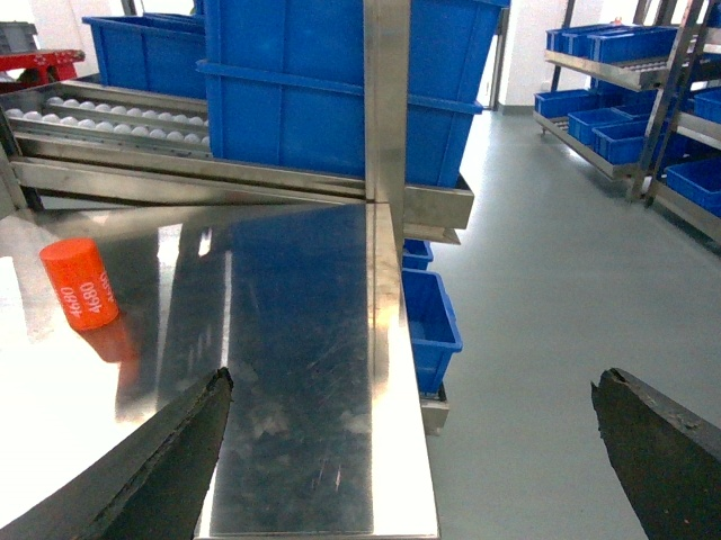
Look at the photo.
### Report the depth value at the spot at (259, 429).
~34.8 centimeters

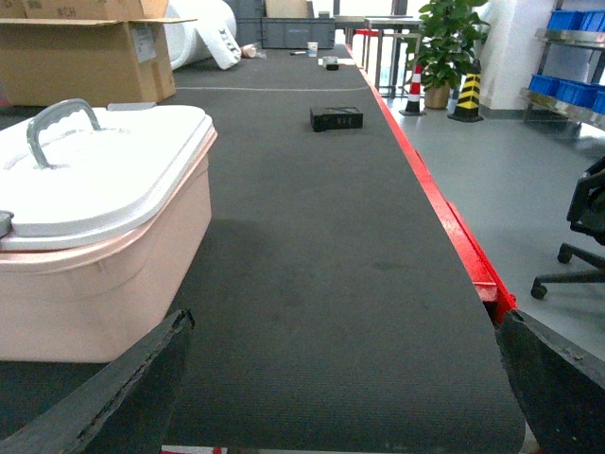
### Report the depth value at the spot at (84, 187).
~30.0 centimeters

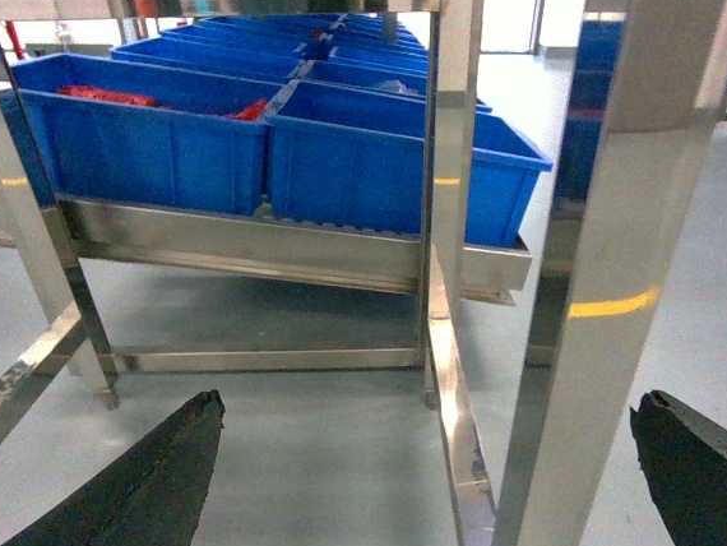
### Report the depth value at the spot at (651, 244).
~19.1 centimeters

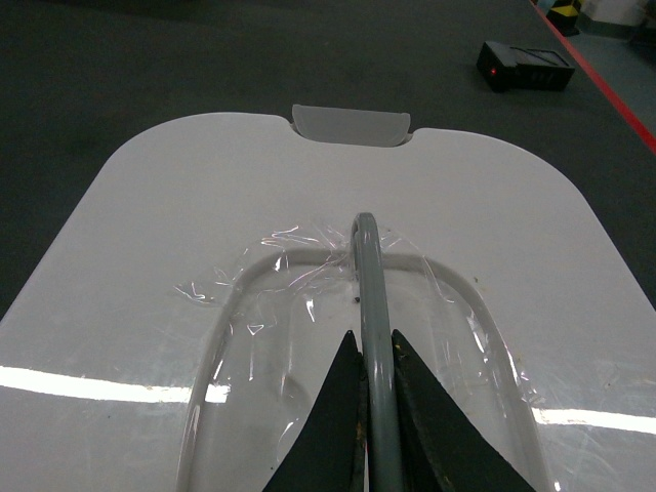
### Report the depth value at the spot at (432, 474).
~6.2 centimeters

